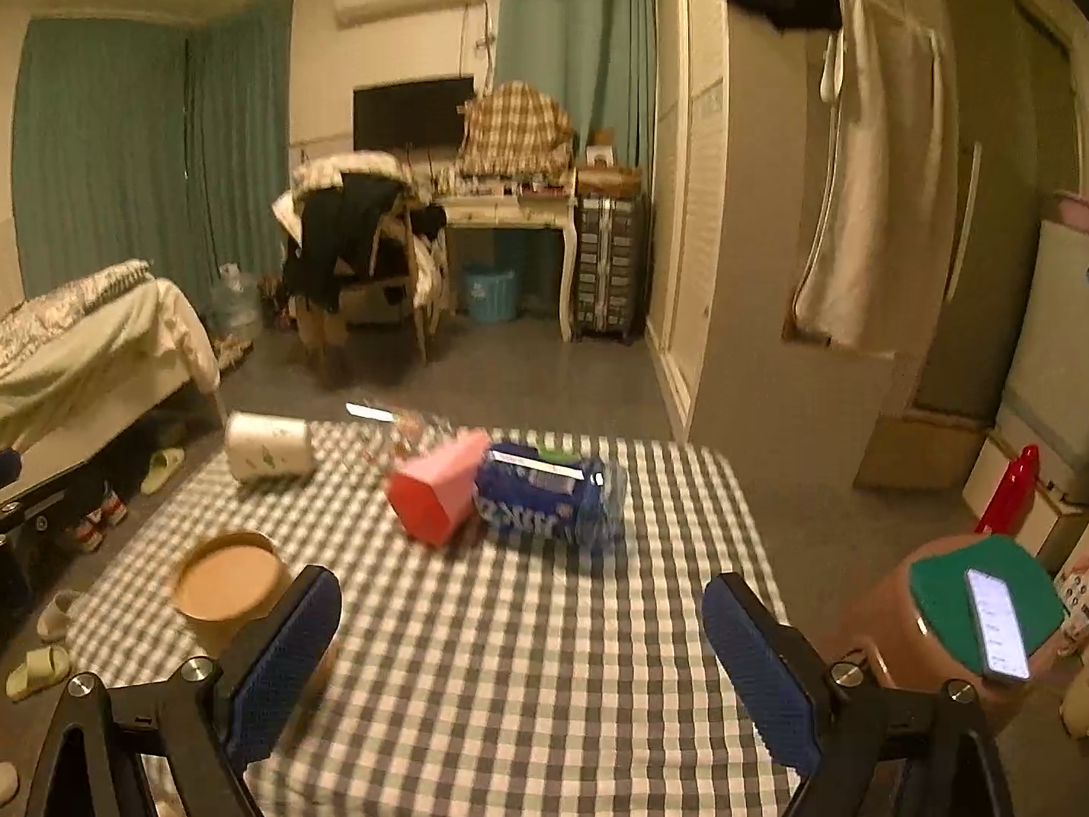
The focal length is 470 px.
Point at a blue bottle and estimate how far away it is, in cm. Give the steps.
Location: (555, 495)
Edge pixels: (476, 482), (623, 508)
Size in pixels = √((623 − 476)² + (508 − 482)²) = 149 px
Real size ≈ 11.4 cm
Distance from the camera = focal length × real size / size in pixels = 470 × 11.4 / 149 = 36.0 cm
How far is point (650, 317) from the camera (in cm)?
225.8
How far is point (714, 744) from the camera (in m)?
0.217
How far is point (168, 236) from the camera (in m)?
2.431
